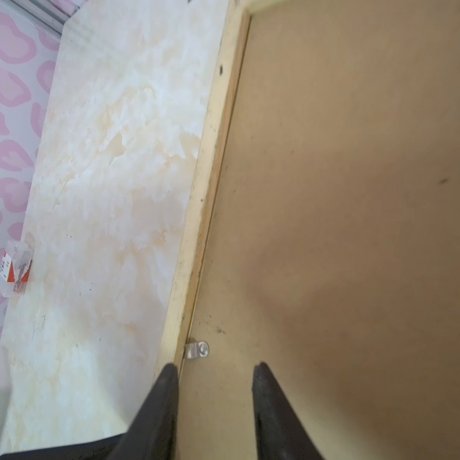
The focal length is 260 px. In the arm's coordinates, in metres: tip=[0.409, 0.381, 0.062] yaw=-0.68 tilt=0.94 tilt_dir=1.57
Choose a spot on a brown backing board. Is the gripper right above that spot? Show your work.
Brown backing board: pixel (405, 200)
Going straight down, the gripper lands at: (264, 356)
Gap right in the image ≈ 0.063 m
Gap up in the image ≈ 0.060 m
Image right, in the arm's axes = (cos(yaw), sin(yaw)) = (cos(-0.68), sin(-0.68)) = (0.778, -0.629)
Image up, in the arm's axes = (-sin(yaw), cos(yaw)) = (0.629, 0.778)
Move = gap right × image right + gap up × image up = 0.063 × (0.778, -0.629) + 0.060 × (0.629, 0.778) = (0.087, 0.007) m
New position = tip + move = (0.409, 0.381) + (0.087, 0.007) = (0.496, 0.388) m
Length of the move = √(0.087² + 0.007²) = 0.087 m
Lined up (within 0.02 m)? 0.087 ≥ 0.02, so no
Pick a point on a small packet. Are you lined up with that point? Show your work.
Small packet: pixel (16, 271)
Going straight down, the gripper lands at: (264, 356)
Gap right in the image ≈ -0.390 m
Gap up in the image ≈ 0.058 m
Image right, in the arm's axes = (cos(yaw), sin(yaw)) = (cos(-0.68), sin(-0.68)) = (0.778, -0.629)
Image up, in the arm's axes = (-sin(yaw), cos(yaw)) = (0.629, 0.778)
Move = gap right × image right + gap up × image up = -0.390 × (0.778, -0.629) + 0.058 × (0.629, 0.778) = (-0.267, 0.290) m
New position = tip + move = (0.409, 0.381) + (-0.267, 0.290) = (0.142, 0.671) m
Length of the move = √((-0.267)² + 0.290²) = 0.394 m
Lined up (within 0.02 m)? 0.394 ≥ 0.02, so no
